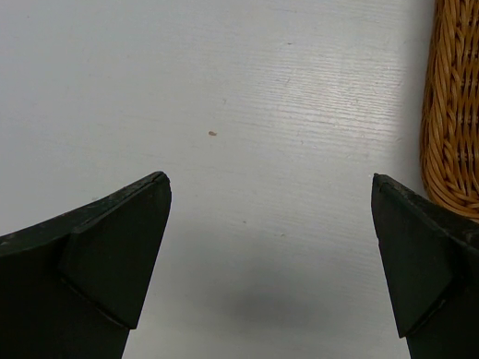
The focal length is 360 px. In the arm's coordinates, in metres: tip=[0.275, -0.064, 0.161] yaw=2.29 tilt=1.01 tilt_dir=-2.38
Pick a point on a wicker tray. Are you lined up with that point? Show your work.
Wicker tray: at (470, 113)
Where the gripper would land if it went straight down: (289, 184)
Offset right in the image ≈ 0.143 m
Offset up in the image ≈ 0.054 m
Image right, in the arm's axes = (cos(yaw), sin(yaw)) = (cos(2.29), sin(2.29)) = (-0.659, 0.752)
Image up, in the arm's axes = (-sin(yaw), cos(yaw)) = (-0.752, -0.659)
Move = offset right * image right + offset up * image up = 0.143 * (-0.659, 0.752) + 0.054 * (-0.752, -0.659) = (-0.135, 0.072) m
Target = tip + move = (0.275, -0.064) + (-0.135, 0.072) = (0.140, 0.008) m
Distance to move = sqrt((-0.135)^2 + 0.072^2) = 0.153 m
Lined up (within 0.02 m)? 0.153 >= 0.02, so no
